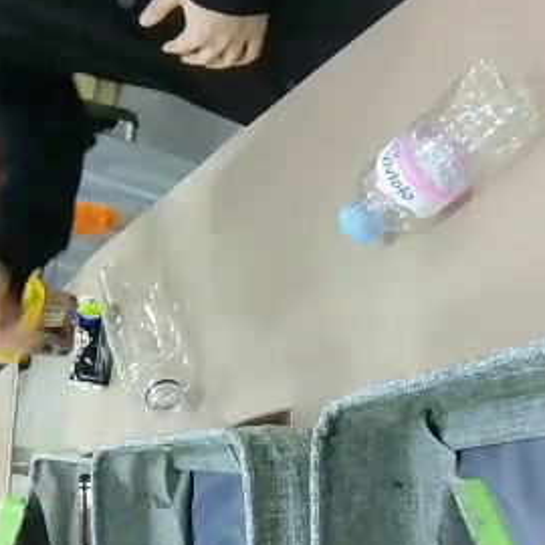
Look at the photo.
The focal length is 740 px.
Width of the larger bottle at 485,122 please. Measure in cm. 5.5
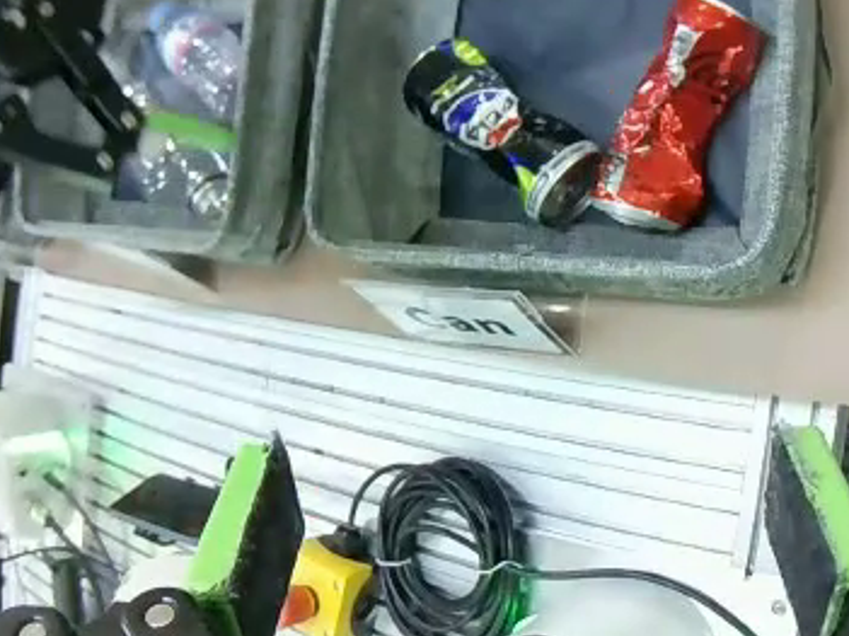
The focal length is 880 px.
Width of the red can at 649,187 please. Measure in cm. 4.8
